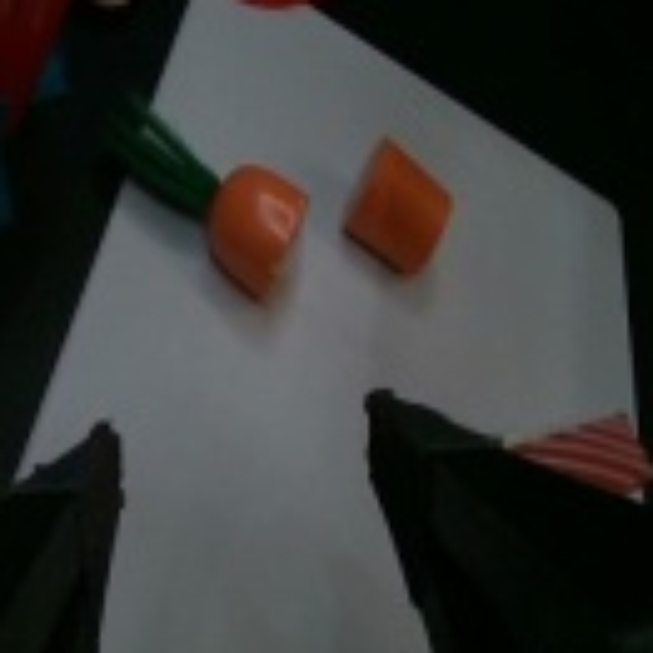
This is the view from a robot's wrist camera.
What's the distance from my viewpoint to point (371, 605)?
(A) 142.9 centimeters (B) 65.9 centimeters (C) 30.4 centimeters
C
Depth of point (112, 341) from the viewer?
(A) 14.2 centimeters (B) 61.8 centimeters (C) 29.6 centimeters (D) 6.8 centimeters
C
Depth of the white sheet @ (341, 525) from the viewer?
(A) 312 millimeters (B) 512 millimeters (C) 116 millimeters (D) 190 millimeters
A
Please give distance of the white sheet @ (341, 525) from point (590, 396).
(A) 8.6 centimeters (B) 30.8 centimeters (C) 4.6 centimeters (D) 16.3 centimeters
D
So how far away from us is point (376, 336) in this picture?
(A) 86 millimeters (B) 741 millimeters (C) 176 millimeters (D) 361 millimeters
D
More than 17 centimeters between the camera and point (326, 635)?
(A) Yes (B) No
A
